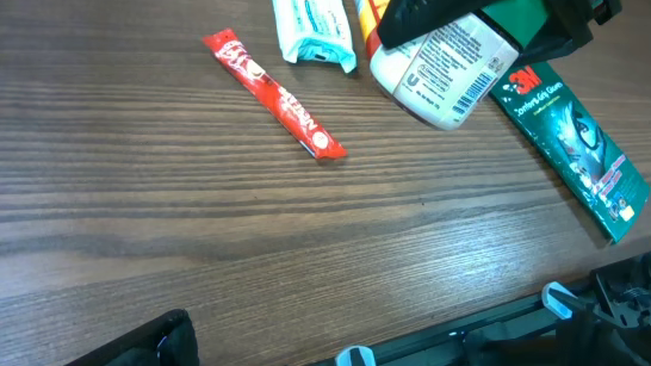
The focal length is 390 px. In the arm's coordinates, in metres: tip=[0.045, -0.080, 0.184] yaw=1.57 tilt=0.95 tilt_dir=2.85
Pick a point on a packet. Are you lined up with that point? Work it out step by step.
Packet: at (311, 17)
Going straight down, the gripper lands at: (268, 356)
Error right in the picture ~ -0.003 m
Error up in the picture ~ 0.288 m
Picture right, in the arm's axes = (cos(yaw), sin(yaw)) = (cos(1.57), sin(1.57)) = (0.001, 1.000)
Picture up, in the arm's axes = (-sin(yaw), cos(yaw)) = (-1.000, 0.001)
Move = error right * picture right + error up * picture up = -0.003 * (0.001, 1.000) + 0.288 * (-1.000, 0.001) = (-0.288, -0.003) m
Goal = tip + move = (0.045, -0.080) + (-0.288, -0.003) = (-0.243, -0.083) m
Length of the move = sqrt((-0.288)**2 + (-0.003)**2) = 0.288 m
Lined up (within 0.02 m)? 0.288 >= 0.02, so no
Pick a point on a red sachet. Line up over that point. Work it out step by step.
Red sachet: at (279, 101)
Going straight down, the gripper lands at: (268, 356)
Error right in the picture ~ -0.019 m (measured parallel to the ground, though from here the point appears right of the landing spot)
Error up in the picture ~ 0.199 m
Picture right, in the arm's axes = (cos(yaw), sin(yaw)) = (cos(1.57), sin(1.57)) = (0.001, 1.000)
Picture up, in the arm's axes = (-sin(yaw), cos(yaw)) = (-1.000, 0.001)
Move = error right * picture right + error up * picture up = -0.019 * (0.001, 1.000) + 0.199 * (-1.000, 0.001) = (-0.199, -0.019) m
Goal = tip + move = (0.045, -0.080) + (-0.199, -0.019) = (-0.154, -0.099) m
Length of the move = sqrt((-0.199)**2 + (-0.019)**2) = 0.200 m
Lined up to begin with (within 0.02 m)? 0.200 >= 0.02, so no
